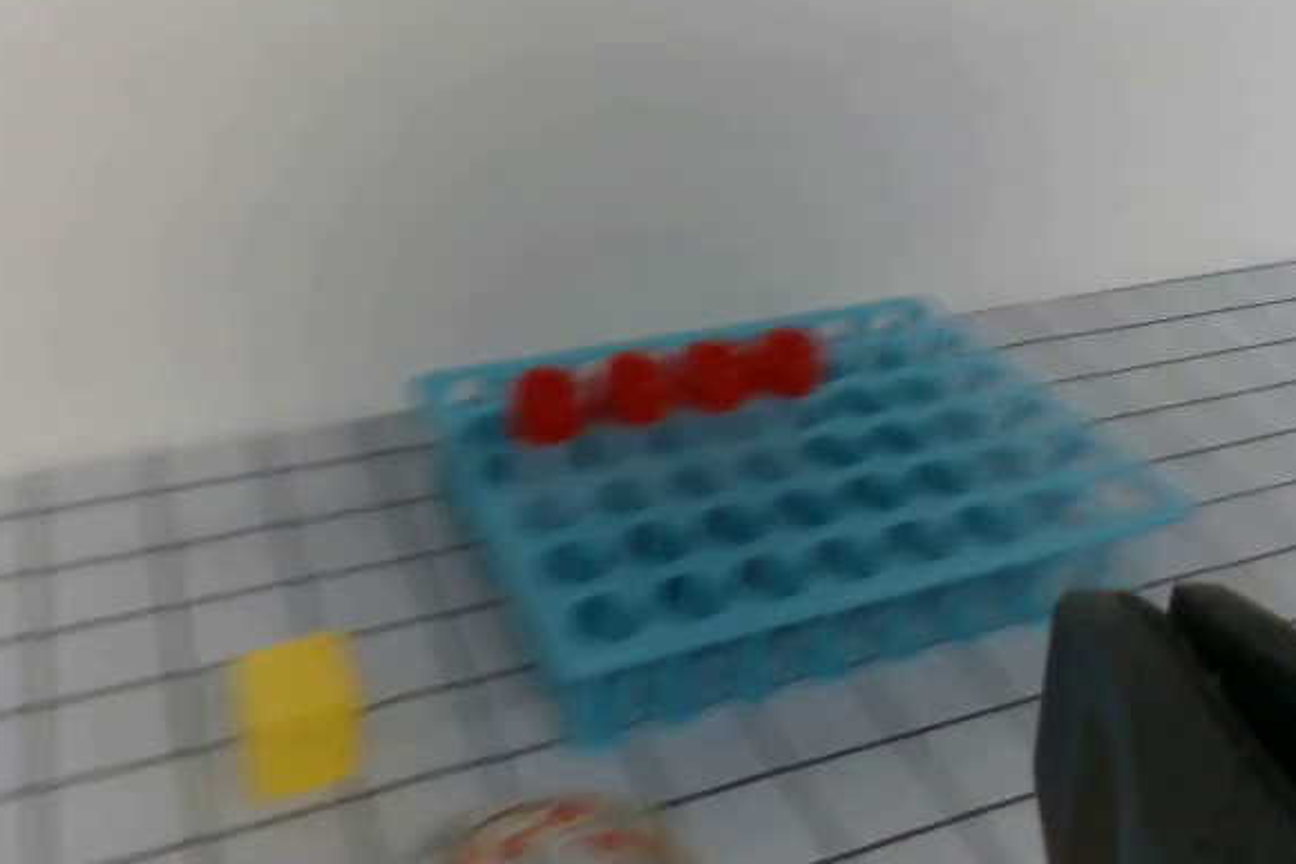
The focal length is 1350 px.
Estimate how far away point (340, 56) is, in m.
0.597
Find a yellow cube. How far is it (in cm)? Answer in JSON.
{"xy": [296, 690], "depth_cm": 47.2}
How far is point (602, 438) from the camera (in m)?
0.525
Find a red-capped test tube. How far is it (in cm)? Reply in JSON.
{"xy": [548, 411], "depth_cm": 49.8}
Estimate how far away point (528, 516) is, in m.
0.538
